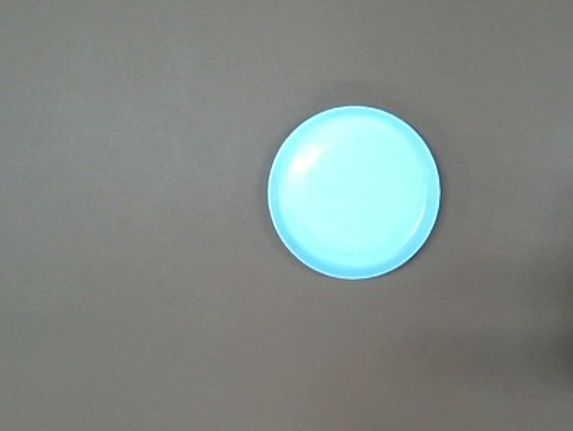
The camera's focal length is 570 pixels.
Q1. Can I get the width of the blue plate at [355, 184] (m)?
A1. 0.185 meters

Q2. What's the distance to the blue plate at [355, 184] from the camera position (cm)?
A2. 61.8 centimeters

